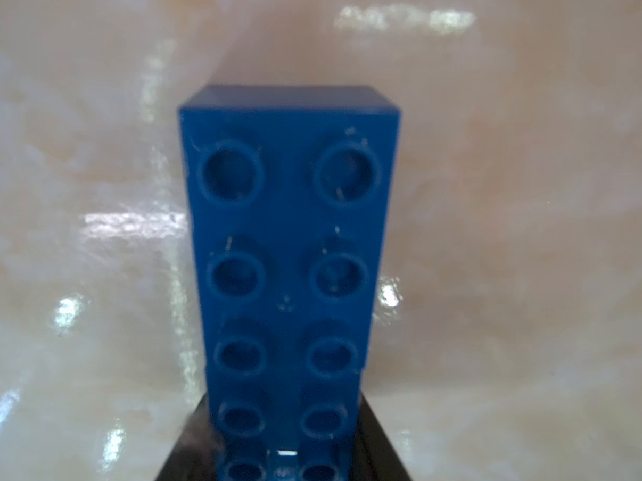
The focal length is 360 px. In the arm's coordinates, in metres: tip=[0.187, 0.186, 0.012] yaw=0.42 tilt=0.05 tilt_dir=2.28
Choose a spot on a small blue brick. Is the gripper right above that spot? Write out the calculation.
Small blue brick: at (298, 396)
Where the gripper would land: (279, 414)
Offset right in the picture ≈ 0.003 m
Offset up in the picture ≈ 0.023 m
Picture right, in the arm's axes = (cos(yaw), sin(yaw)) = (cos(0.42), sin(0.42)) = (0.913, 0.408)
Picture up, in the arm's axes = (-sin(yaw), cos(yaw)) = (-0.408, 0.913)
Move = offset right · picture right + offset up · picture up = 0.003 · (0.913, 0.408) + 0.023 · (-0.408, 0.913) = (-0.007, 0.022) m
Target = tip + move = (0.187, 0.186) + (-0.007, 0.022) = (0.180, 0.208) m
Length of the move = √((-0.007)² + 0.022²) = 0.023 m
Lined up (within 0.02 m)? 0.023 ≥ 0.02, so no
